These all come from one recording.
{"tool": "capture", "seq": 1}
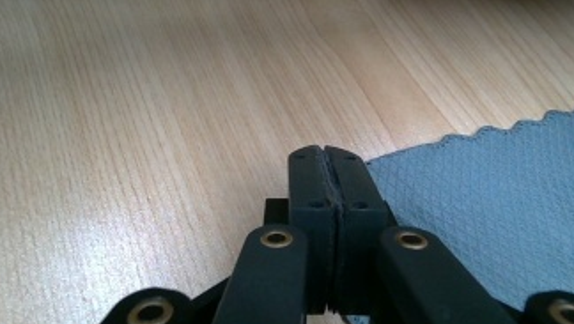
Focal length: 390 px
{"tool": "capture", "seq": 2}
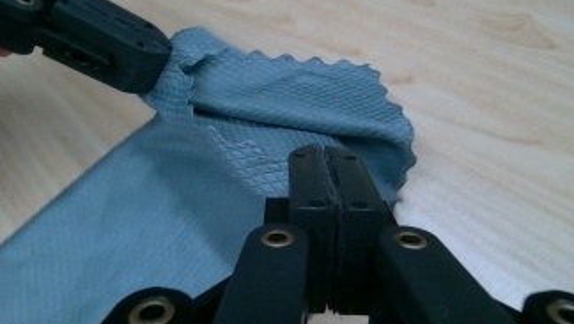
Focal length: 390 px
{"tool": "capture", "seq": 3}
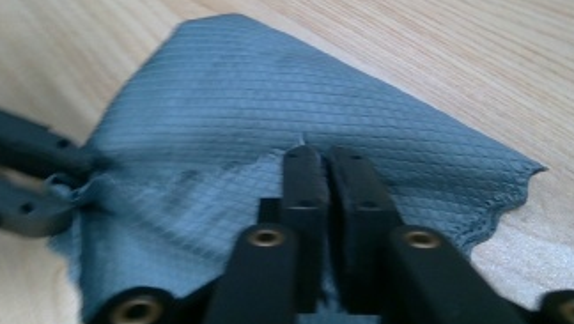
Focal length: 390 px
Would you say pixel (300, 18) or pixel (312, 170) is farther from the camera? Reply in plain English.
As for pixel (300, 18) and pixel (312, 170), the farther away is pixel (300, 18).
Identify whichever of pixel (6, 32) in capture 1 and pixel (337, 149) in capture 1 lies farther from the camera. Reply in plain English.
Of pixel (6, 32) in capture 1 and pixel (337, 149) in capture 1, the one sitting further away is pixel (6, 32) in capture 1.
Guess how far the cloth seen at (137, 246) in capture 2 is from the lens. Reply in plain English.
Relative to the camera, the cloth seen at (137, 246) in capture 2 sits at a depth of 0.164 meters.
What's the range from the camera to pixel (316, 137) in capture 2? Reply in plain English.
The z-distance from the camera to pixel (316, 137) in capture 2 is 0.149 meters.
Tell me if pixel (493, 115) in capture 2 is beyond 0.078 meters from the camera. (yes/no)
yes
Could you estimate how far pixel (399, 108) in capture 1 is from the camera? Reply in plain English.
In camera coordinates, pixel (399, 108) in capture 1 has a depth of 0.132 meters.
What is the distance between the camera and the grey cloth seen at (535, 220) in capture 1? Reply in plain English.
In camera coordinates, the grey cloth seen at (535, 220) in capture 1 has a depth of 0.117 meters.
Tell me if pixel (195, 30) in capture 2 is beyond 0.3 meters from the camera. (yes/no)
no
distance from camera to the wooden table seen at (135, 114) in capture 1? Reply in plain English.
The distance from the camera to the wooden table seen at (135, 114) in capture 1 comes out to 0.124 meters.
